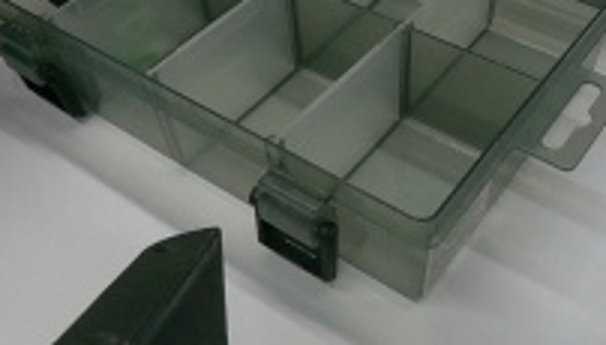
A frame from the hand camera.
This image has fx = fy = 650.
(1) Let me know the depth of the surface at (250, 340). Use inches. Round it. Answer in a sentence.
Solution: In this image, the depth of the surface at (250, 340) is roughly 7 inches.
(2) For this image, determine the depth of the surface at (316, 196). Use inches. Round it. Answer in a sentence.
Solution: From the lens, the surface at (316, 196) is about 7 inches away.
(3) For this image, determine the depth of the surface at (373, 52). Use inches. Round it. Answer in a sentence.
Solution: From the viewpoint of this photo, the surface at (373, 52) is 8 inches away.
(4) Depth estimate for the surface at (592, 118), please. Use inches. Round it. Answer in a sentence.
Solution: The estimated depth of the surface at (592, 118) from the camera is 7 inches.
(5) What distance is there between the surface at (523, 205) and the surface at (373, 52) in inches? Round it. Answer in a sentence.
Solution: The vector from the surface at (523, 205) to the surface at (373, 52) has a length of 3 inches.
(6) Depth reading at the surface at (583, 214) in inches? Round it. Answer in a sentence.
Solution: Measured from the camera, the surface at (583, 214) is 8 inches away.
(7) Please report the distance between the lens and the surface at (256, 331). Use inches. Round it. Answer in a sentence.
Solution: The scene depth at the surface at (256, 331) is 7 inches.
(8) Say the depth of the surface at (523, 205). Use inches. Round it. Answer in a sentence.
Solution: In this image, the depth of the surface at (523, 205) is roughly 8 inches.
